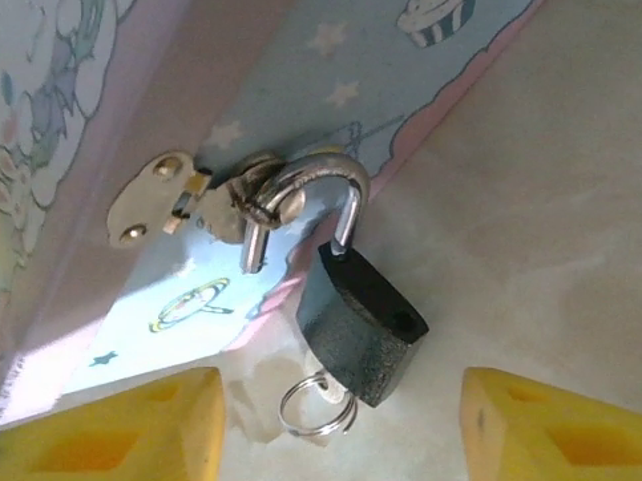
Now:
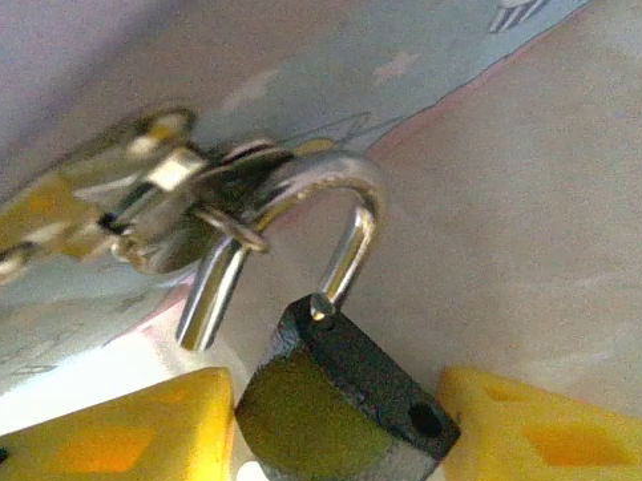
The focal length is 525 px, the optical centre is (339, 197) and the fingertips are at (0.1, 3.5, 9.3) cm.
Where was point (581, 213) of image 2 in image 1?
[573, 141]
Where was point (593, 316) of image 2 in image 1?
[587, 227]
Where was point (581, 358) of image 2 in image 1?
[579, 264]
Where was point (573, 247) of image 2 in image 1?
[567, 170]
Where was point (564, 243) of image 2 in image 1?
[559, 168]
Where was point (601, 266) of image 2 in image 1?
[592, 183]
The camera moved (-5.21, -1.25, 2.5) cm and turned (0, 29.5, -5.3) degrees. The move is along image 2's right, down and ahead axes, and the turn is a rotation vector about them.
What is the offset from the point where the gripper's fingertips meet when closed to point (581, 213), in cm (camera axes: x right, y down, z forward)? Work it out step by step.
Same point in image 1: (573, 141)
Lens distortion: small
Without the rotation = (573, 141) rotated by (0, -29.5, 5.3) degrees = (293, 154)
Shift in x = 293 - 581 = -288 px
Pixels from centre = 293 - 339 = -46 px
Depth = (focal length · move right - pixels from centre · move ahead) / shift = (525 · (-5.21) - (-46) · 2.5) / (-288) = (-2735.25 - (-115)) / (-288) = -2620.25 / (-288) = 9.1 cm
Right of the camera = (x - centre x) · depth / focal length = (581 - 339) · 9.1 / 525 = 4.2 cm
Down from the camera = (y - centre y) · depth / focal length = (213 - 197) · 9.1 / 525 = 0.3 cm
Offset = (right, down, depth) - fingertips = (4.2, 0.3, 9.1) - (0.1, 3.5, 9.3) = (4.1, -3.2, -0.2) cm
Between the fingers? no
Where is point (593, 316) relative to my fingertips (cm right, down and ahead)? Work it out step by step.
Same point in image 1: (587, 227)
Lens distortion: small
Without the rotation = (587, 227) rotated by (0, -29.5, 5.3) degrees = (297, 233)
Shift in x = 297 - 593 = -296 px
Pixels from centre = 297 - 339 = -42 px
Depth = (focal length · move right - pixels from centre · move ahead) / shift = (525 · (-5.21) - (-42) · 2.5) / (-296) = (-2735.25 - (-105)) / (-296) = -2630.25 / (-296) = 8.9 cm
Right of the camera = (x - centre x) · depth / focal length = (593 - 339) · 8.9 / 525 = 4.3 cm
Down from the camera = (y - centre y) · depth / focal length = (316 - 197) · 8.9 / 525 = 2.0 cm
Offset = (right, down, depth) - fingertips = (4.3, 2.0, 8.9) - (0.1, 3.5, 9.3) = (4.2, -1.5, -0.4) cm
Between the fingers? maybe
